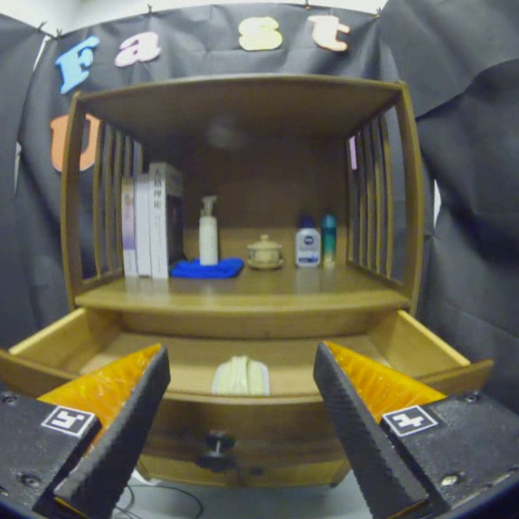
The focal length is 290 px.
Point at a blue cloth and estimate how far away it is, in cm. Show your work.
Pixel: (188, 268)
Endpoints: (173, 268), (242, 268)
Size in the image = 242 - 173 = 69 px
True size ≈ 15.3 cm
Depth = focal length * true size / size in the image = 290 * 15.3 / 69 = 64.3 cm
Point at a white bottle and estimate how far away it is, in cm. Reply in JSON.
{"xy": [208, 223], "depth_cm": 70.9}
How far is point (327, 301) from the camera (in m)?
0.423
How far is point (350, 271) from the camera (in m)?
0.632
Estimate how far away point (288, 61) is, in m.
1.085
